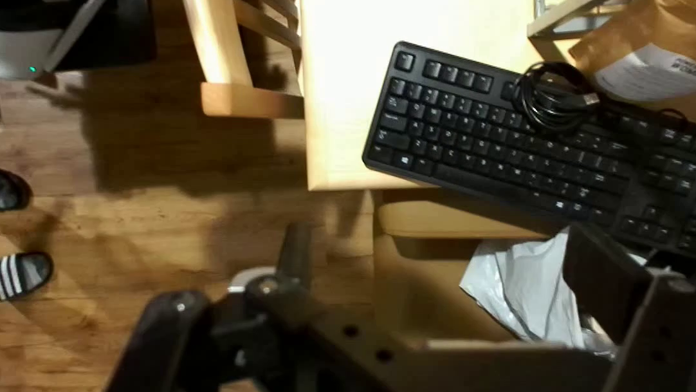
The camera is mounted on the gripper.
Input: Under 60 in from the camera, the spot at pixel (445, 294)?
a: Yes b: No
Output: a: Yes
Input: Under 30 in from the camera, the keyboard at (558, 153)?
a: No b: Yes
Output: b: Yes
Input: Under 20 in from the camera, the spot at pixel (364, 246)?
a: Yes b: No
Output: b: No
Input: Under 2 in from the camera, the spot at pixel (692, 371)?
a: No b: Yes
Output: a: No
